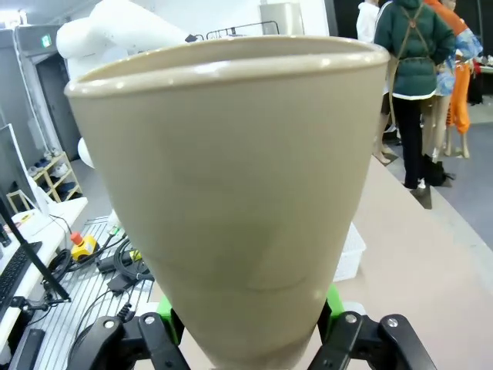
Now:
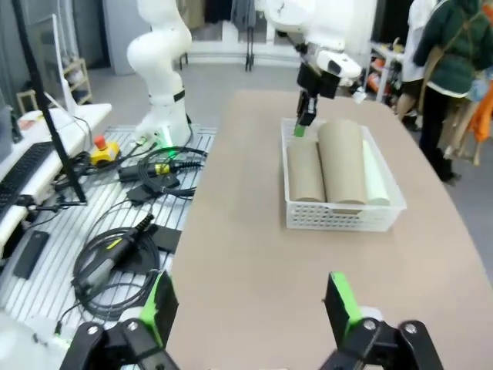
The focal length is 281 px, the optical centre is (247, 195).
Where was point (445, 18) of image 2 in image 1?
[390, 24]
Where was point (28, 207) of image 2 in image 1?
[21, 308]
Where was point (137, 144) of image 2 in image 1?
[110, 234]
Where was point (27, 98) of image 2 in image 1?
[16, 197]
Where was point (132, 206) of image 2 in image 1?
[113, 297]
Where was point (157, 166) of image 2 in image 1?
[131, 254]
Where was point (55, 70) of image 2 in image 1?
[24, 175]
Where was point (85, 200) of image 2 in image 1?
[67, 297]
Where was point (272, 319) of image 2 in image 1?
out of view
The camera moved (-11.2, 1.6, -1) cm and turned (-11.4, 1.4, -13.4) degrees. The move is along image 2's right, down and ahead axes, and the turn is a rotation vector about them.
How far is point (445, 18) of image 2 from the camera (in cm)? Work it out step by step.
Same point in image 1: (390, 24)
Lens distortion: too large to triangulate
Depth: about 112.6 cm
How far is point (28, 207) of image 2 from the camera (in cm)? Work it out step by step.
Same point in image 1: (21, 308)
Lens distortion: too large to triangulate
Depth: about 61.4 cm
